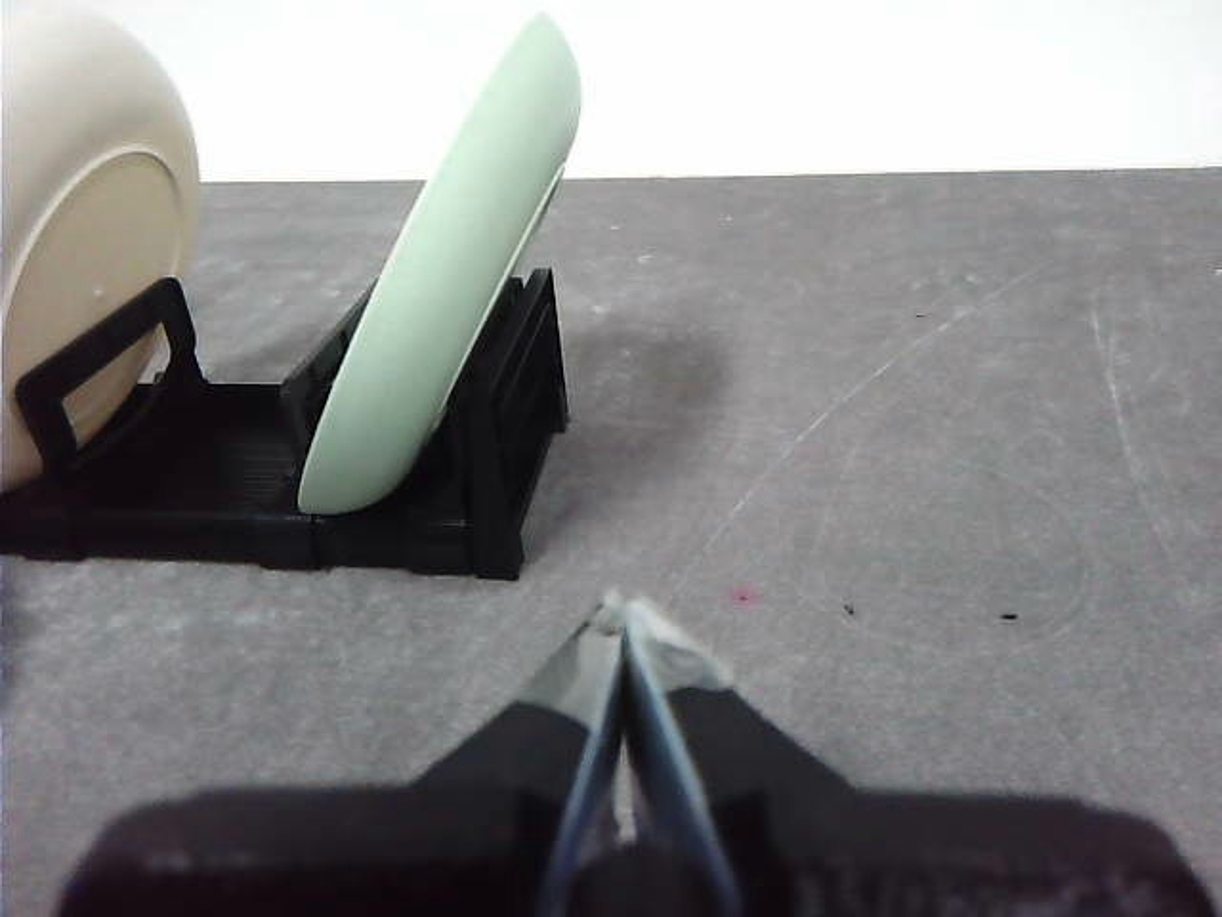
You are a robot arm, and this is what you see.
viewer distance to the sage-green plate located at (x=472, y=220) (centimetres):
24
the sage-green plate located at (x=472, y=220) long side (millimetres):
172
